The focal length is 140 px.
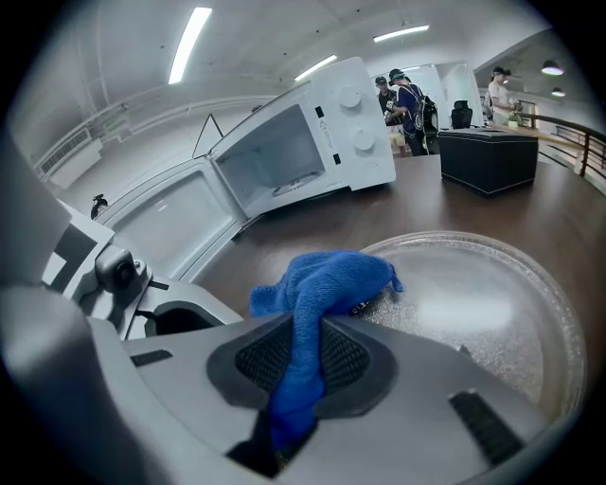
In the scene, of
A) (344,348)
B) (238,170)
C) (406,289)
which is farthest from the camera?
(238,170)

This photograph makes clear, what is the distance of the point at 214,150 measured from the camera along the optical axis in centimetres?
32.3

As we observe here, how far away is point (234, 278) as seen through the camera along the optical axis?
0.242 metres

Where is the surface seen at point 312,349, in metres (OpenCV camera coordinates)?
(0.006, 0.079, 0.091)

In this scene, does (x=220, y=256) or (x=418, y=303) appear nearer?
(x=418, y=303)

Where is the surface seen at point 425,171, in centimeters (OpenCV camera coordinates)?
(29.4, -17.1, 26.5)

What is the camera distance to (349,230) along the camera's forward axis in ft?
0.698

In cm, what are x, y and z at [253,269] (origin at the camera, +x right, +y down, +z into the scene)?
(-9.0, 4.8, 23.9)

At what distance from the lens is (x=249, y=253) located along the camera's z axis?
29.6 cm

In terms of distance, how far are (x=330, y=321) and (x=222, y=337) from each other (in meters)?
0.066

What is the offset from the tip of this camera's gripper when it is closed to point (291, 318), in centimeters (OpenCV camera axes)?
(-0.3, 0.2, -1.1)

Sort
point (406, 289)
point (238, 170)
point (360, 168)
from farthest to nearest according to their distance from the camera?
point (238, 170), point (360, 168), point (406, 289)

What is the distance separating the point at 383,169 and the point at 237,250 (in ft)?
1.233

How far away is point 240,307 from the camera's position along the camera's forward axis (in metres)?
0.178

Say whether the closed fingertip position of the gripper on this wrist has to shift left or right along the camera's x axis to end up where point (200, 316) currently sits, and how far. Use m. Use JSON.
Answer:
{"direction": "left", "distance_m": 0.076}

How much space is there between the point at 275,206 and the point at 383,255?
341mm

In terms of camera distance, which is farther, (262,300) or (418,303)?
(262,300)

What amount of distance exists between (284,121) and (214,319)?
0.422 m

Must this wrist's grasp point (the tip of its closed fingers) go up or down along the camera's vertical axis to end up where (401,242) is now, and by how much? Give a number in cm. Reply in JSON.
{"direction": "up", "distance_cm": 5.2}

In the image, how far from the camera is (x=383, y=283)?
0.358ft

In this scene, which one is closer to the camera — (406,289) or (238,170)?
(406,289)

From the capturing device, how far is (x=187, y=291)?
102 mm

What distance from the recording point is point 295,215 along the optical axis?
1.163 feet

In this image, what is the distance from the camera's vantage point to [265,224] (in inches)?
15.85

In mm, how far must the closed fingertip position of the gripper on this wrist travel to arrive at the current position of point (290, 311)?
5

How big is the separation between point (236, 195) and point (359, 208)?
1.205 ft

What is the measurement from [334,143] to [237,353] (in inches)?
13.23
